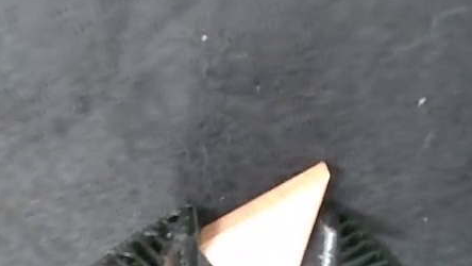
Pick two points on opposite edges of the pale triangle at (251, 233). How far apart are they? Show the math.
Actual size ≈ 2.2 cm
Edges: (215, 221), (304, 251)
Size in the image = √((304 − 215)² + (251 − 221)²) = 94 px
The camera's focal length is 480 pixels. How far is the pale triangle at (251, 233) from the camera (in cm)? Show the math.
Distance = focal length × actual size / size in the image = 480 × 2.2 / 94 = 11.2 cm
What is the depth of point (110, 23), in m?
0.095
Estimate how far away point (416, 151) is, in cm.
10.5
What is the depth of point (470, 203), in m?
0.111
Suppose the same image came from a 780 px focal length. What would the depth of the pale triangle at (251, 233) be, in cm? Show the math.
Distance = focal length × actual size / size in the image = 780 × 2.2 / 94 = 18.3 cm
